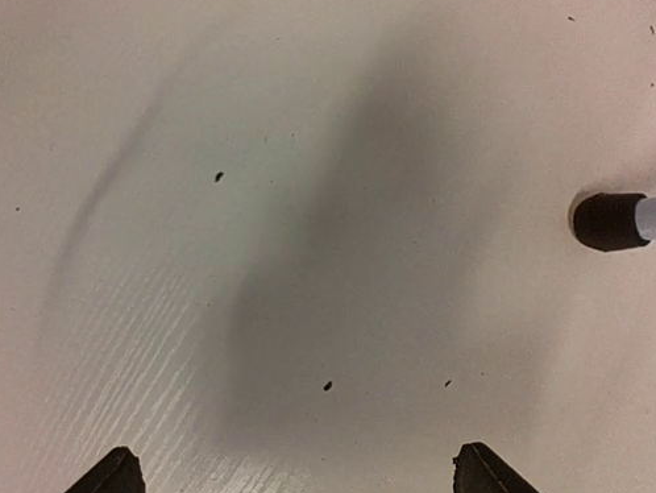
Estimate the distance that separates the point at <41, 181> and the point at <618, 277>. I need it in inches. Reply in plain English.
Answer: The point at <41, 181> and the point at <618, 277> are 8.9 in apart.
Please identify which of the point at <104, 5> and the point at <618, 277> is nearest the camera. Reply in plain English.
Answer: Of the point at <104, 5> and the point at <618, 277>, the one in front from the camera's view is the point at <618, 277>.
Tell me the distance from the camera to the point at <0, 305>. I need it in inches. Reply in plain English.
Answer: The distance from the camera to the point at <0, 305> comes out to 6.0 in.
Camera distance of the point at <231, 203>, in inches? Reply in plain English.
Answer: In camera coordinates, the point at <231, 203> has a depth of 6.0 in.
